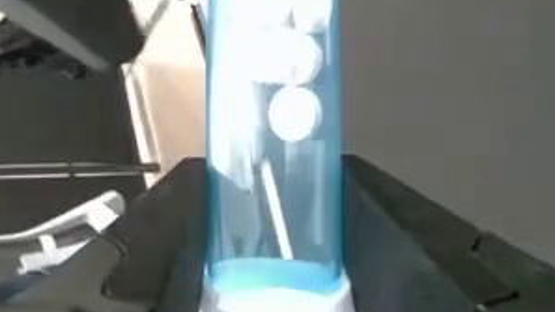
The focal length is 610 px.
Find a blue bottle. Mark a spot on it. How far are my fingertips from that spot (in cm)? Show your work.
Where the fingertips would meet: at (266, 177), depth ≈ 10.9 cm
Blue bottle: at (277, 307), depth ≈ 8.8 cm
Ahead = object depth - fingertip depth = 8.8 - 10.9 = -2.1 cm
Right of the fingertips ≈ 0.0 cm
Down from the fingertips ≈ 1.6 cm
Straight-line distance = √(ahead² + right² + down²) = √((-2.1)² + 0.0² + 1.6²) = 2.6 cm
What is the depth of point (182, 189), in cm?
8.8
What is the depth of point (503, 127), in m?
0.286
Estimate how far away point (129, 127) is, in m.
2.427
